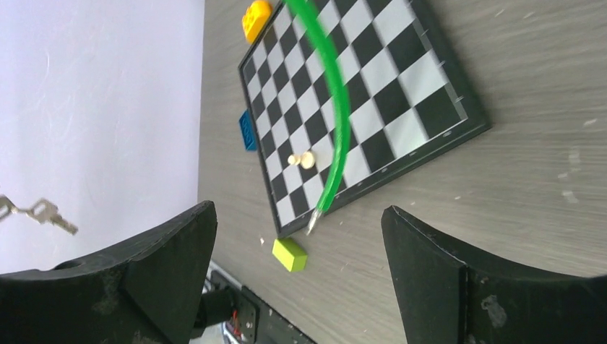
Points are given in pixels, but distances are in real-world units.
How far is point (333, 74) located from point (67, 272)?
0.20 metres

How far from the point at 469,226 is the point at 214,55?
633mm

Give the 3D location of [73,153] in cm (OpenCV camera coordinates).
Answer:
(-50.9, -4.1, 68.6)

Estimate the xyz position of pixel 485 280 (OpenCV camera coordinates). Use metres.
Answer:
(0.038, 0.022, 0.063)

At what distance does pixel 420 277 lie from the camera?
9.8cm

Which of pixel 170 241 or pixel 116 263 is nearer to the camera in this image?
pixel 116 263

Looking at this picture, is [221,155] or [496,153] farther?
[221,155]

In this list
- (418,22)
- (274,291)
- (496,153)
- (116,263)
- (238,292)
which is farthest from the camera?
(238,292)

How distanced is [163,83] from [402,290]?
2.691 ft

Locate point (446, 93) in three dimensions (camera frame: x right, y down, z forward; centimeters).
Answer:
(11.9, -6.5, 25.8)

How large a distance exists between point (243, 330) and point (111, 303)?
56.8cm

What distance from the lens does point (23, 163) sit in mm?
637

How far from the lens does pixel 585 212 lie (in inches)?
8.04

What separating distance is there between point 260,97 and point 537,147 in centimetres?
37.6

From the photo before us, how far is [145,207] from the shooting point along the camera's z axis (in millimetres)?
790

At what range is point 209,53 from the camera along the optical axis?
725 millimetres

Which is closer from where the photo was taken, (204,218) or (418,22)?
(204,218)

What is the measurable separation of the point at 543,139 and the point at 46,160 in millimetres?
841

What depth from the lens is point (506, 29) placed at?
24.1 cm

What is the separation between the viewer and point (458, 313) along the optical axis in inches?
2.94

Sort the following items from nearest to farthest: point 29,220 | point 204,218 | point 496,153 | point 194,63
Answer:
point 204,218
point 496,153
point 29,220
point 194,63

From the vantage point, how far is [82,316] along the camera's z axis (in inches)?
2.34

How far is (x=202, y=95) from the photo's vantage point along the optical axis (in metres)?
0.75
